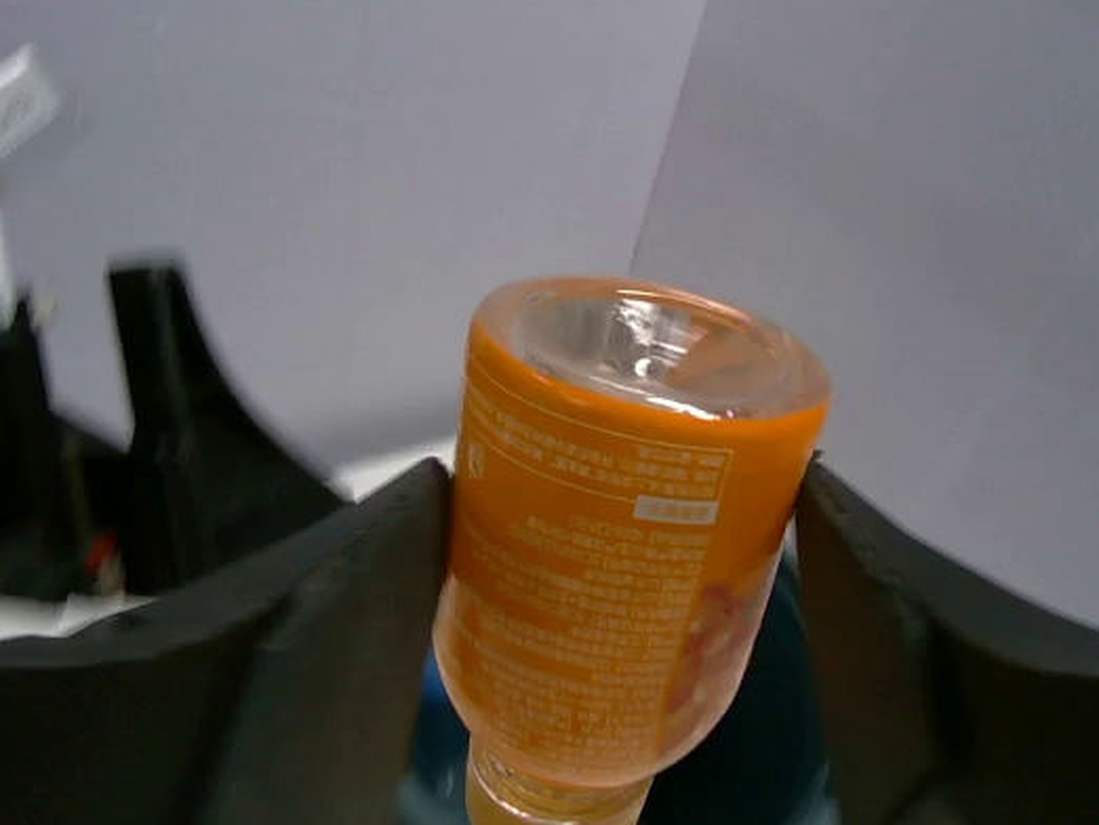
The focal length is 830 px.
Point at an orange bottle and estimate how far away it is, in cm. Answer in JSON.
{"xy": [626, 546], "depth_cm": 12.0}
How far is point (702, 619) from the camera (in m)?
0.129
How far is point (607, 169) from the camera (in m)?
0.761
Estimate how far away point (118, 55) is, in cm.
47.6
